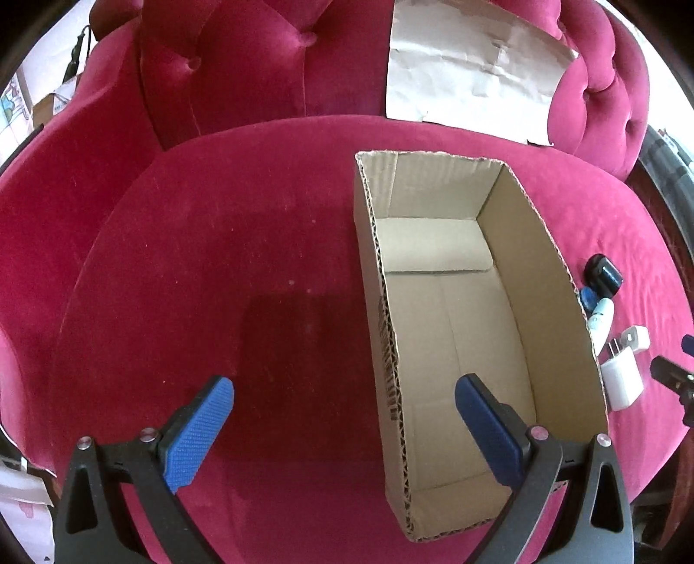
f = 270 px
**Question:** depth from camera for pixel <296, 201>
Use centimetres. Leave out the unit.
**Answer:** 22.9

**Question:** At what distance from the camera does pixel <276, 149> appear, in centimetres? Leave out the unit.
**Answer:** 27.8

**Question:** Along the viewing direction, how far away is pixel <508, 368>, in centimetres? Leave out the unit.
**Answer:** 15.5

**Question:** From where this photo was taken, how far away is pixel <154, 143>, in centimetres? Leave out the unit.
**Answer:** 31.4

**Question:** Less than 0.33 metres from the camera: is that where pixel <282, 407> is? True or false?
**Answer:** True.

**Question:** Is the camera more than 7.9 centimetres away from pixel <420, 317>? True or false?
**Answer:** True.

